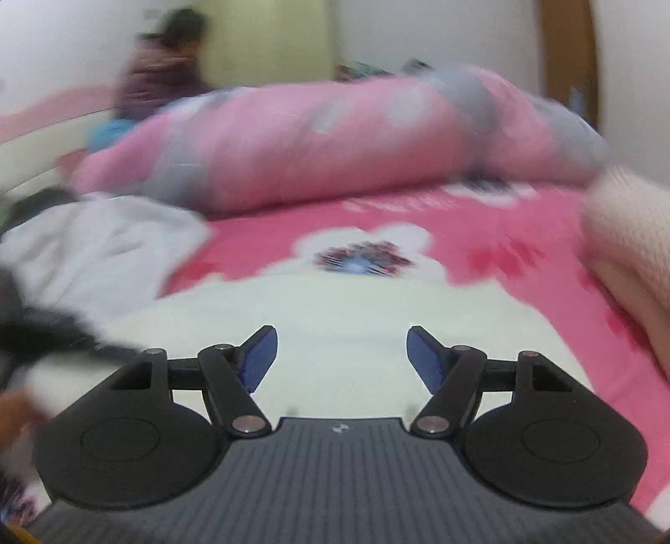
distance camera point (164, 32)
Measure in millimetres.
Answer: 721mm
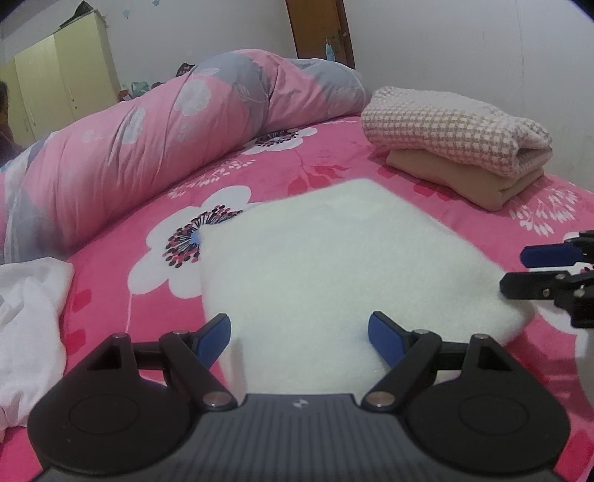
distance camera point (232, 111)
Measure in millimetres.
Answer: 591mm
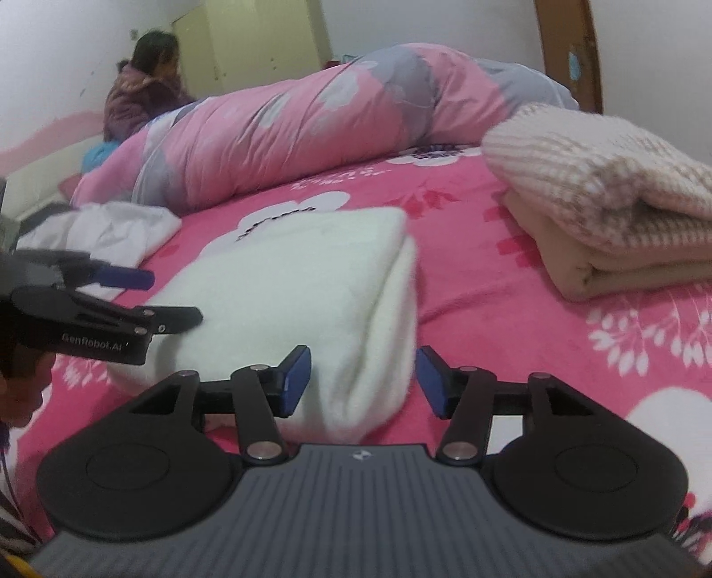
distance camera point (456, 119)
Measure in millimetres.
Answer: 703mm
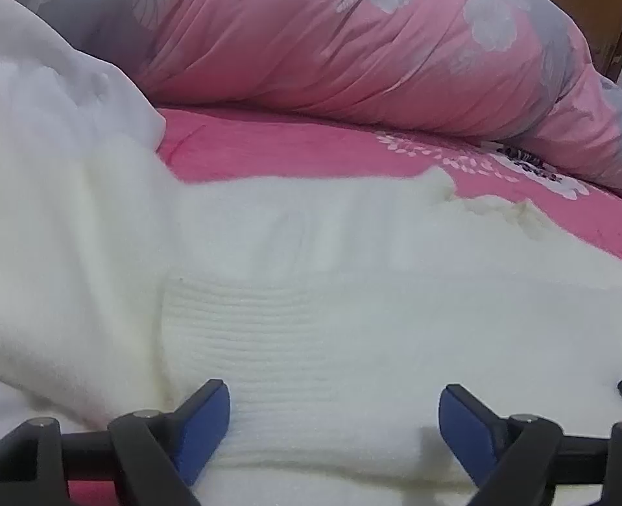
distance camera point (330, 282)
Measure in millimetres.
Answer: 235mm
